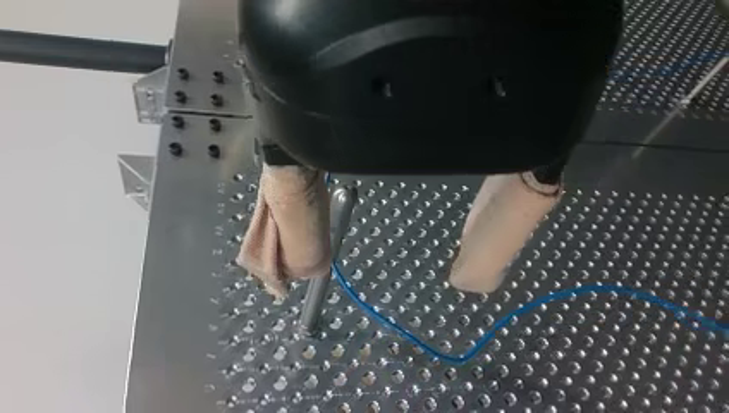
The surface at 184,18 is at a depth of 0.522 m.
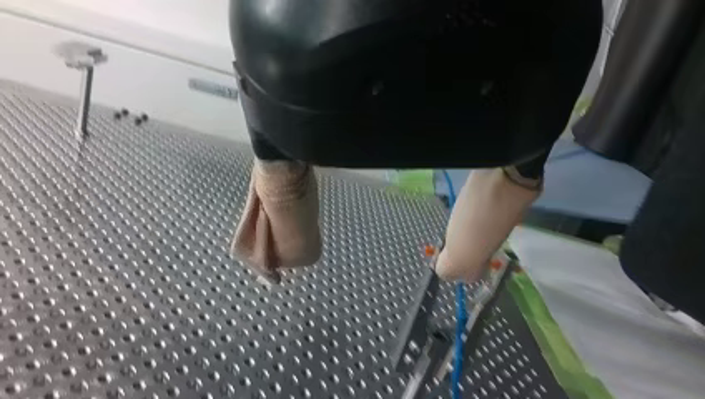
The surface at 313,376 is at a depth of 0.351 m.
